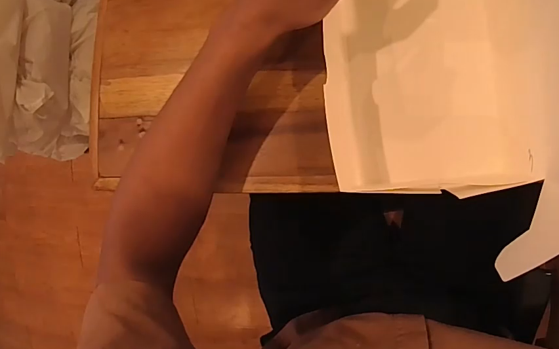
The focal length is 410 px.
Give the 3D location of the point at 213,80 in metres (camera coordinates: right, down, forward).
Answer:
(-0.048, -0.065, 0.282)

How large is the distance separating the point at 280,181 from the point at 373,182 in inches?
3.06

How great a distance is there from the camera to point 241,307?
47.76 inches

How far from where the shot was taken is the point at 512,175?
290 millimetres

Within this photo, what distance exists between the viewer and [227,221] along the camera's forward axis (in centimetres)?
120.8

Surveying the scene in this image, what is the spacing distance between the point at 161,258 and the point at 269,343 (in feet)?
0.92

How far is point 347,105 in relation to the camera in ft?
1.06

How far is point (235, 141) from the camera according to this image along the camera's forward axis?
0.35 meters

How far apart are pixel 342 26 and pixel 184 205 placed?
0.20m

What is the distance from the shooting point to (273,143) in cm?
34.1

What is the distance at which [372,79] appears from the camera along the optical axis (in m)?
0.32

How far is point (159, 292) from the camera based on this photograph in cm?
30.7

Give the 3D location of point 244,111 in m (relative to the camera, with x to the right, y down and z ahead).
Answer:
(-0.031, -0.053, 0.348)

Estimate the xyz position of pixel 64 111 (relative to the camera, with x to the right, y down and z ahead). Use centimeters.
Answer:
(-31.3, -7.8, 52.0)

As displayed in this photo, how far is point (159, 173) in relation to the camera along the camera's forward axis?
0.30 meters
